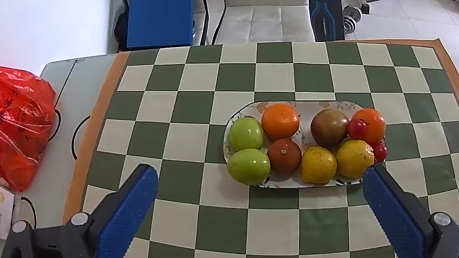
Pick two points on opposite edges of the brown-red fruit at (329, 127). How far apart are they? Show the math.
Physical size ≈ 5.9 cm
Opposite edges: (310, 124), (346, 131)
Size in pixels = √((346 - 310)² + (131 - 124)²) = 37 px
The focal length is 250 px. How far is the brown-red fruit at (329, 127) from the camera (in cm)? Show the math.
Distance = focal length × physical size / size in pixels = 250 × 5.9 / 37 = 39.9 cm
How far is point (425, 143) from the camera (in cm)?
40.7
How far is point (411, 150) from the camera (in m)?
0.404
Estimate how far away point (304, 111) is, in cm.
44.7
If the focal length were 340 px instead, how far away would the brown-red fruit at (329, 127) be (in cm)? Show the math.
Distance = focal length × physical size / size in pixels = 340 × 5.9 / 37 = 54.2 cm
